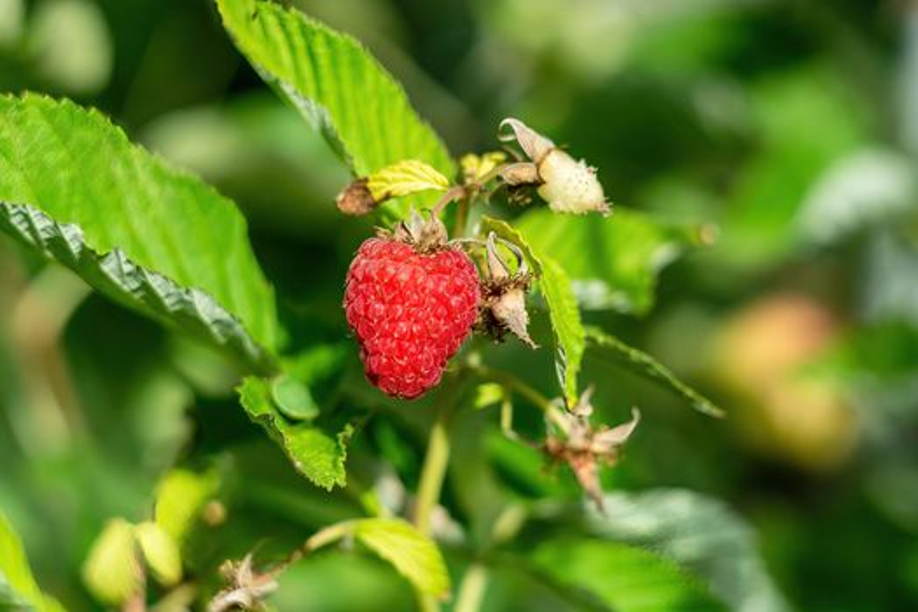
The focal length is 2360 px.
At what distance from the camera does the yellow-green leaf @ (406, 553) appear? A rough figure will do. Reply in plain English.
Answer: In this image, the depth of the yellow-green leaf @ (406, 553) is roughly 34 cm.
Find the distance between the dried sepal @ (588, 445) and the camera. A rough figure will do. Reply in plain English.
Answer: The dried sepal @ (588, 445) lies at roughly 34 cm from the camera.
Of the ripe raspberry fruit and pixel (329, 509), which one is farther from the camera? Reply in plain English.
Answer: In terms of distance to the camera, between pixel (329, 509) and the ripe raspberry fruit the larger belongs to pixel (329, 509).
